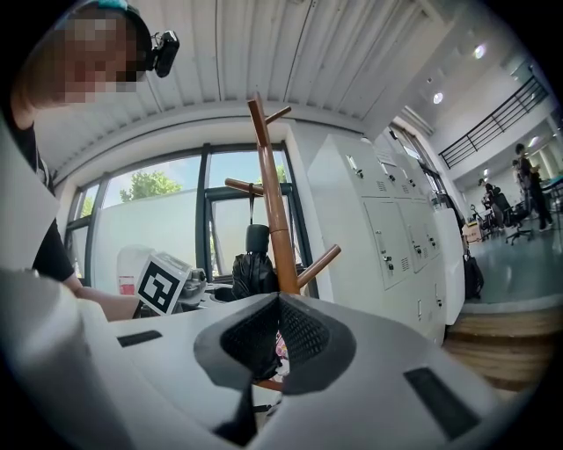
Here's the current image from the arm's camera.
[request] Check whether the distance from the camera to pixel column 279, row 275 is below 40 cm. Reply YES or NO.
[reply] YES
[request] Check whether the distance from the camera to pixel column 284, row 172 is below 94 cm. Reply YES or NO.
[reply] NO
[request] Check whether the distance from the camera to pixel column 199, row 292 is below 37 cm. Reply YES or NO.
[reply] YES
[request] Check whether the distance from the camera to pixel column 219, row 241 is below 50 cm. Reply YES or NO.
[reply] NO
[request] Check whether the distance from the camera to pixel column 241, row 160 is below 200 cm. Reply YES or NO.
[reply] YES
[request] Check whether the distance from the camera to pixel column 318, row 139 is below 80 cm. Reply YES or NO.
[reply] NO
